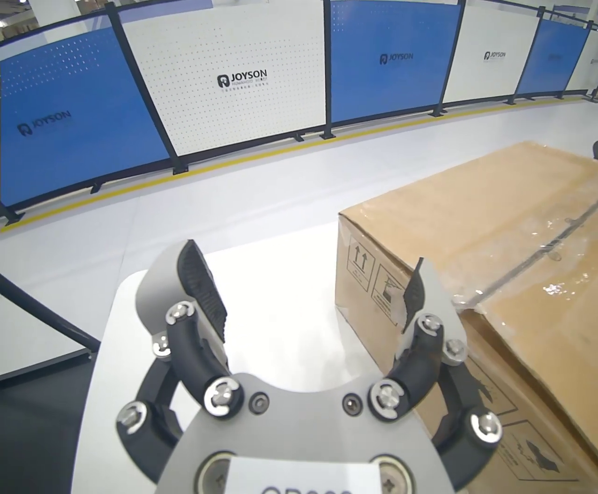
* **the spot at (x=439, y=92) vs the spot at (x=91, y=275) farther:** the spot at (x=439, y=92)
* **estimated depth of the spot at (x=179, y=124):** 177 centimetres
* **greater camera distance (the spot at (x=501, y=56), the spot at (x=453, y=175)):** the spot at (x=501, y=56)
